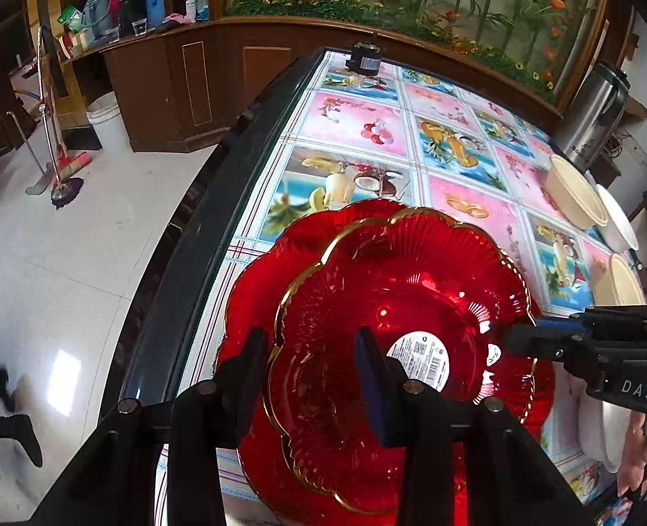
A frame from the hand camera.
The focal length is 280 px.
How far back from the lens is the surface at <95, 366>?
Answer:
711mm
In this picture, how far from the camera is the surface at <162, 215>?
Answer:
1108mm
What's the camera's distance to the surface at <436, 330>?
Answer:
150mm
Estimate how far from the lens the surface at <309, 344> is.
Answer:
129mm
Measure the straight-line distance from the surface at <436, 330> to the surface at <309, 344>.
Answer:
76mm
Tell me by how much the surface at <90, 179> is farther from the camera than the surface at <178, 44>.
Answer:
352mm
